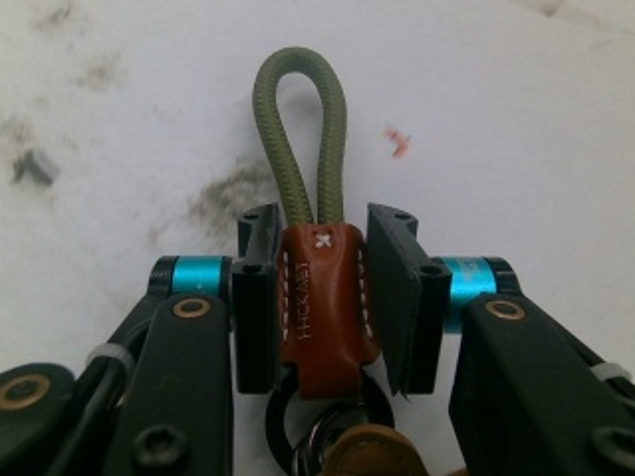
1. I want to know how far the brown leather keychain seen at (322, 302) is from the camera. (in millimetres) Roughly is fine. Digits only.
90
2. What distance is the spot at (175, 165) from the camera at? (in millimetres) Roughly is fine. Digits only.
131
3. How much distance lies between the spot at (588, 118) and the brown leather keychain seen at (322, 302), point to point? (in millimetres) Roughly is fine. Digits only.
119
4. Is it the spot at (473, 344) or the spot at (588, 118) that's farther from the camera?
spot at (588, 118)
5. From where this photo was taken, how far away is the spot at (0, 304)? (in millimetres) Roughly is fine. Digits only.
108
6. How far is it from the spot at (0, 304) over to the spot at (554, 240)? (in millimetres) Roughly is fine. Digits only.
154
